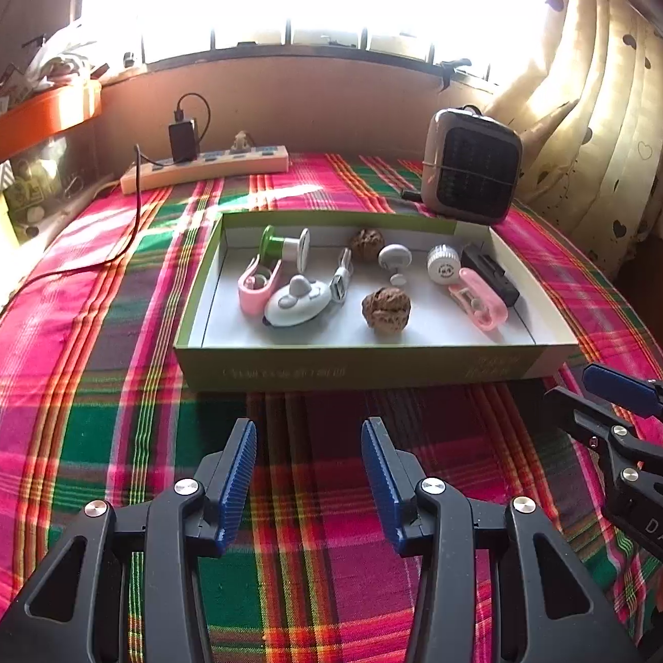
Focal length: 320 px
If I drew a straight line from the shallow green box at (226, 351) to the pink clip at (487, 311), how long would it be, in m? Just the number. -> 0.174
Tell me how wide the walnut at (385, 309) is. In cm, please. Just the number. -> 2.9
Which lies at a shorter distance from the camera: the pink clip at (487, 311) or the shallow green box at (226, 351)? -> shallow green box
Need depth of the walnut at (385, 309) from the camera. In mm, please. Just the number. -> 175
